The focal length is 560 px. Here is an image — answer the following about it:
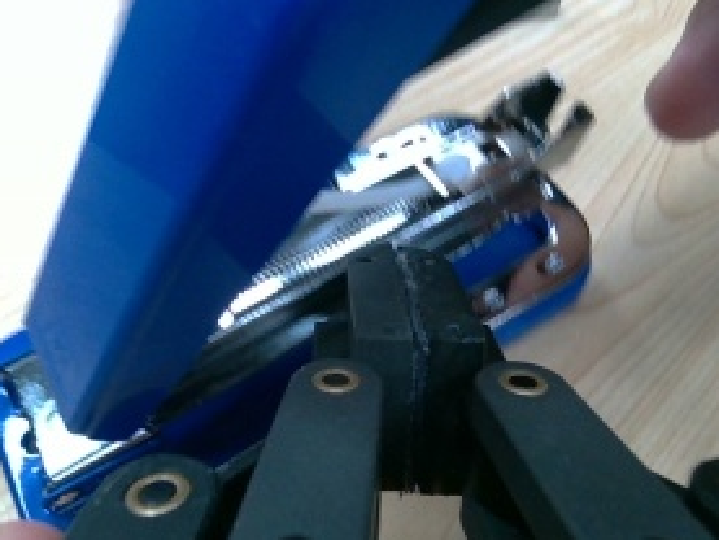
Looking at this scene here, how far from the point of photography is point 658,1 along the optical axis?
0.769 ft

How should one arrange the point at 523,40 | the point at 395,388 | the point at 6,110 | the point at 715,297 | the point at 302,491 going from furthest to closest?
the point at 523,40 > the point at 6,110 > the point at 715,297 > the point at 395,388 > the point at 302,491

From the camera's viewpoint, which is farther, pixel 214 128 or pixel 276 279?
pixel 276 279

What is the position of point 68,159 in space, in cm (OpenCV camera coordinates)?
(-8.9, -3.4, 16.9)

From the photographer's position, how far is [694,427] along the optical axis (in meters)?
0.125

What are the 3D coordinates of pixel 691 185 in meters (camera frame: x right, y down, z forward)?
(0.098, -0.025, 0.171)

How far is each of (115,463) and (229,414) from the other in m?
0.020

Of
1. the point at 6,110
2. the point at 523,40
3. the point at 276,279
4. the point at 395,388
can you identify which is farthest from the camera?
the point at 523,40

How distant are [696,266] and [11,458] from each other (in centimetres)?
16.8

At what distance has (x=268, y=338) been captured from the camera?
0.097 metres

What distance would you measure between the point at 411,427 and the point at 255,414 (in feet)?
0.105

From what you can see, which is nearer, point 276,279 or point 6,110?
point 276,279

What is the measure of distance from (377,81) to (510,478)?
1.84 inches

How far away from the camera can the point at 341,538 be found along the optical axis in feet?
0.160

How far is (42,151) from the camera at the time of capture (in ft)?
0.561

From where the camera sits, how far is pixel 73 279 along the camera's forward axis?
8.4 centimetres

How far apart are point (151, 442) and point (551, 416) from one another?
0.063 m

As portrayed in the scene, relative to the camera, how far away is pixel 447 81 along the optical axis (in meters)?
0.196

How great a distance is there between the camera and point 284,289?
3.91 inches

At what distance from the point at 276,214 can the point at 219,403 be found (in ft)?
0.129

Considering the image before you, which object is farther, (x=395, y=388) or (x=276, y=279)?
(x=276, y=279)

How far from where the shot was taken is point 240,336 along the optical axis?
0.316 feet

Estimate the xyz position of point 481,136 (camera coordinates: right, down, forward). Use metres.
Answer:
(0.028, -0.031, 0.133)
